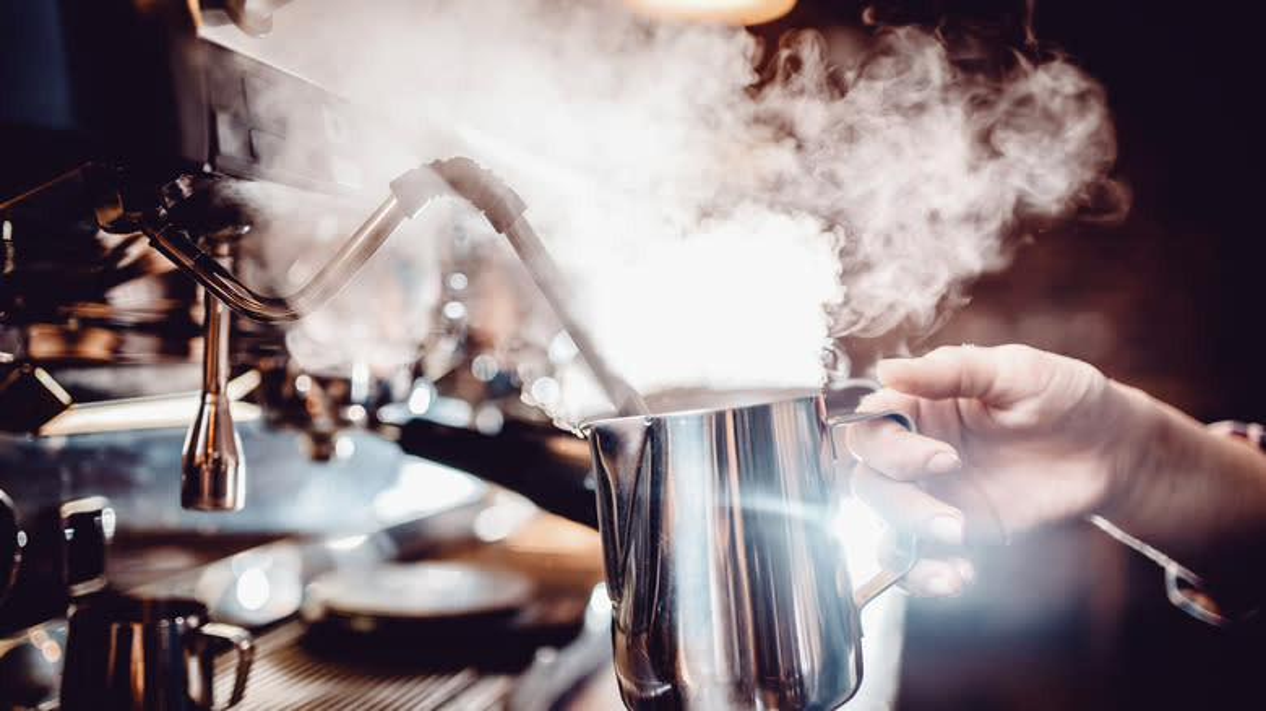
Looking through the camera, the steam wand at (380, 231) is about 11.4 inches away.
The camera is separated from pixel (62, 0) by 9.0 inches.
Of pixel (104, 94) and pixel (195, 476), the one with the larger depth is pixel (195, 476).
